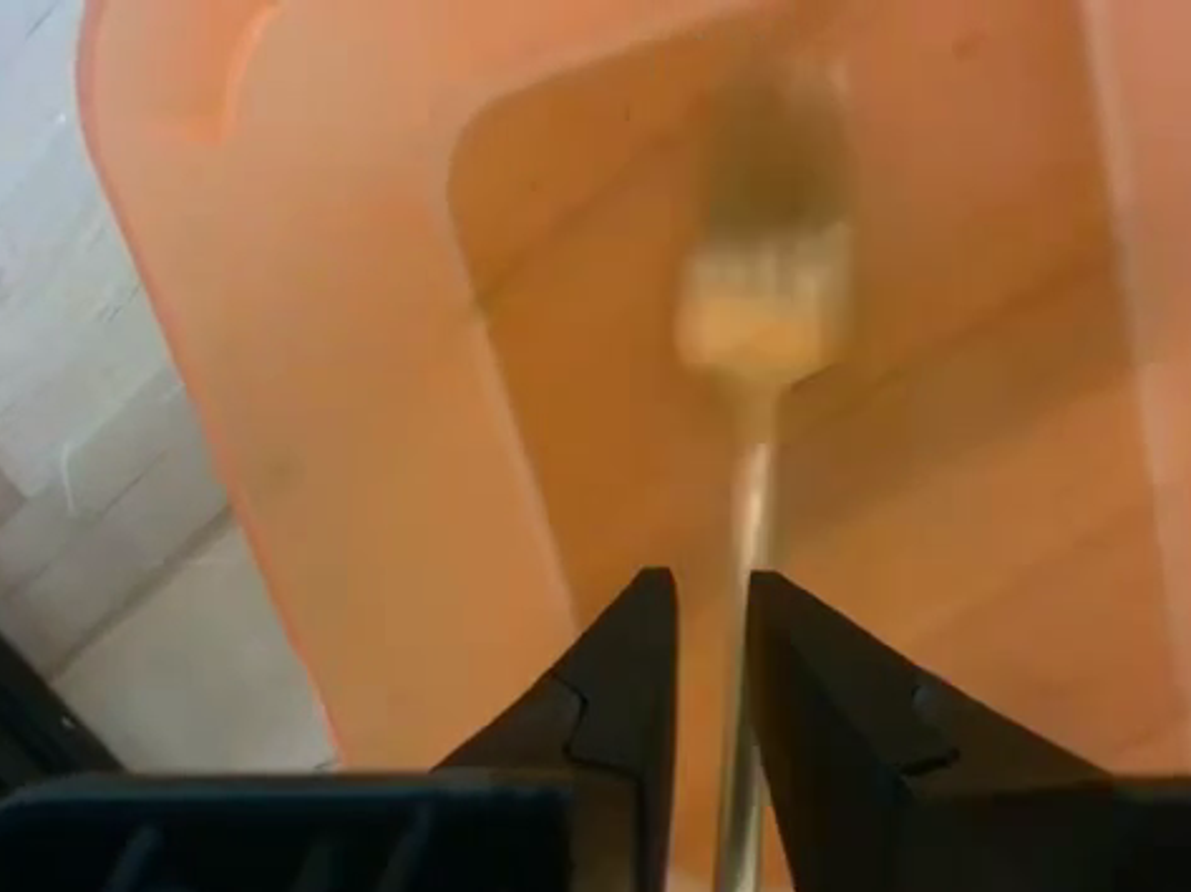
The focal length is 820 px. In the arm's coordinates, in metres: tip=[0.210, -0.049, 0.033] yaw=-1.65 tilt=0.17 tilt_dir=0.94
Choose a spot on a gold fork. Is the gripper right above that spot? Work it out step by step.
Gold fork: at (761, 379)
Where the gripper would land: (726, 502)
Offset right in the image ≈ 0.005 m
Offset up in the image ≈ 0.023 m
Image right, in the arm's axes = (cos(yaw), sin(yaw)) = (cos(-1.65), sin(-1.65)) = (-0.079, -0.997)
Image up, in the arm's axes = (-sin(yaw), cos(yaw)) = (0.997, -0.079)
Move = offset right × image right + offset up × image up = 0.005 × (-0.079, -0.997) + 0.023 × (0.997, -0.079) = (0.023, -0.007) m
New position = tip + move = (0.210, -0.049) + (0.023, -0.007) = (0.233, -0.056) m
Length of the move = √(0.023² + (-0.007)²) = 0.024 m
Lined up (within 0.02 m)? 0.024 ≥ 0.02, so no
